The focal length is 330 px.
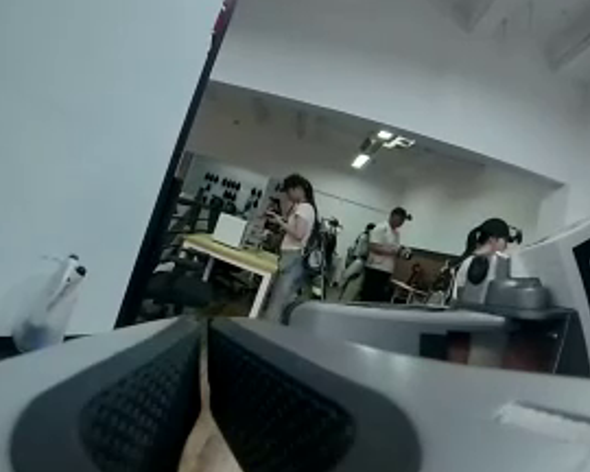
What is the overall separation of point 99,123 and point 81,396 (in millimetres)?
452

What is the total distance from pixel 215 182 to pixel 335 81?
2.02 metres

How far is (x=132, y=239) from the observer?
0.52 m

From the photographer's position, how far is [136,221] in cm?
52.0

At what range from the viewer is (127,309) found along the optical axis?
0.57 metres

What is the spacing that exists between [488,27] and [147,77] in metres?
3.33

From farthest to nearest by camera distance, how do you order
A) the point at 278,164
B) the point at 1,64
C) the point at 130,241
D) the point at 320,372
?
the point at 278,164
the point at 130,241
the point at 1,64
the point at 320,372

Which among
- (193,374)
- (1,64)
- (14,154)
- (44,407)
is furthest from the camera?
(14,154)

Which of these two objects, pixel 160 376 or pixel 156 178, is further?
pixel 156 178

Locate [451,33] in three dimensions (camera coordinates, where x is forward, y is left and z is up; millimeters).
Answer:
(2657, -1532, 1732)

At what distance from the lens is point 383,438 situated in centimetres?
6.1

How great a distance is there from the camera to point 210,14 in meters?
0.50

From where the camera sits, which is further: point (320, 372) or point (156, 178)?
point (156, 178)

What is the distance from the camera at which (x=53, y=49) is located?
29.5 centimetres

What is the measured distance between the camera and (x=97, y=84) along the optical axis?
0.37 meters

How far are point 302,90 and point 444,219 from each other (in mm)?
2921

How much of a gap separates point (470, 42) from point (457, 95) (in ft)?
1.78

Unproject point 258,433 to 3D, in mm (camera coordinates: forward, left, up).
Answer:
(93, 8, -58)

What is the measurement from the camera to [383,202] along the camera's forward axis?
463.2 centimetres

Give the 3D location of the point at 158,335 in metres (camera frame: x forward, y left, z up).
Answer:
(0.097, 0.040, -0.032)

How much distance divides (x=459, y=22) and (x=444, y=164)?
2182 mm

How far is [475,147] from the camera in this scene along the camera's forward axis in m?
2.77
